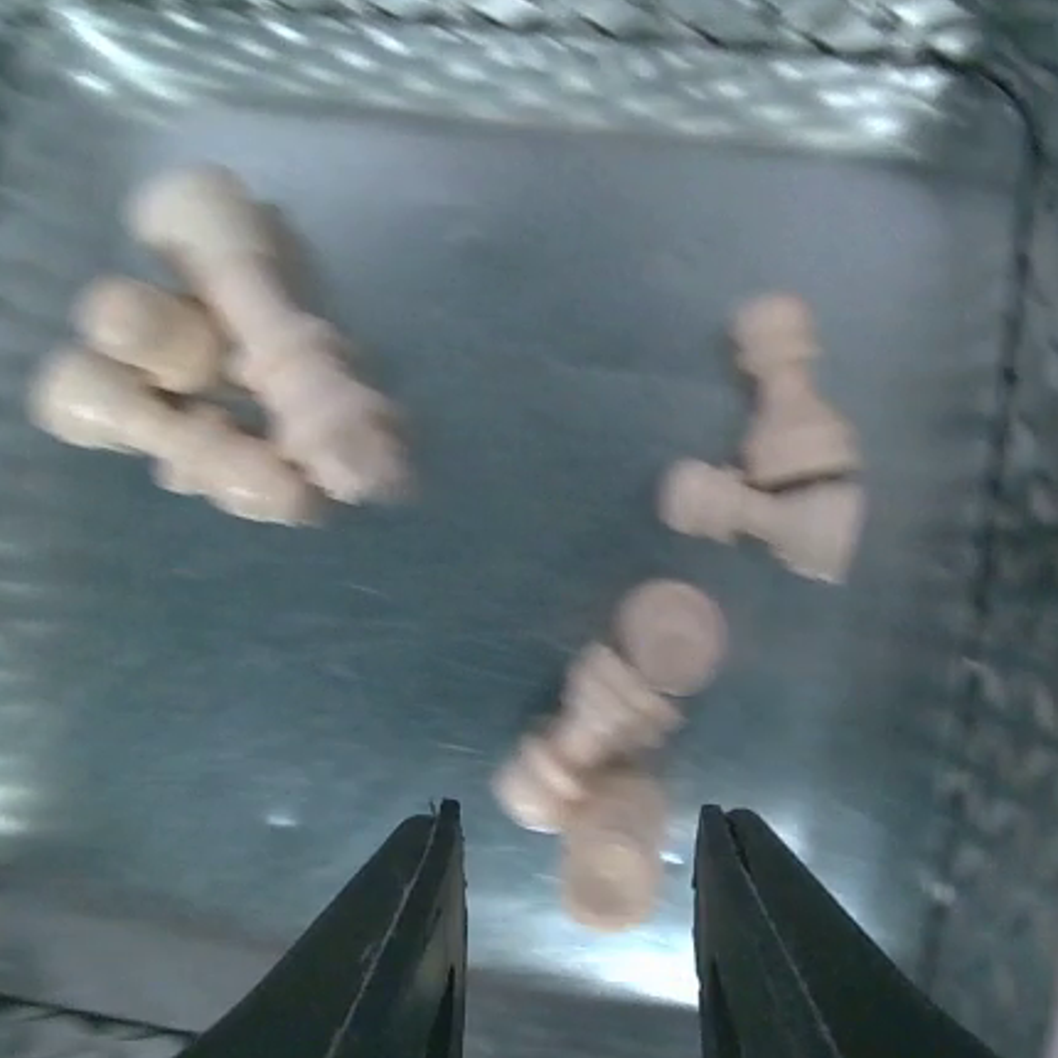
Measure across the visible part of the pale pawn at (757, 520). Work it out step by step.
Real size ≈ 2.9 cm
Opposite edges: (660, 508), (861, 533)
Apparent size = sqrt((861 - 660)^2 + (533 - 508)^2) = 203 px
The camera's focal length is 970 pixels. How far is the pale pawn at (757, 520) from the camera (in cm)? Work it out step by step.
Distance = focal length * real size / apparent size = 970 * 2.9 / 203 = 13.9 cm
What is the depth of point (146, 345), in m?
0.15
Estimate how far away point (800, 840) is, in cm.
14.8
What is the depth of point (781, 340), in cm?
13.8
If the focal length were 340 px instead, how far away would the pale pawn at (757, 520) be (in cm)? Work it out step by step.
Distance = focal length * real size / apparent size = 340 * 2.9 / 203 = 4.9 cm
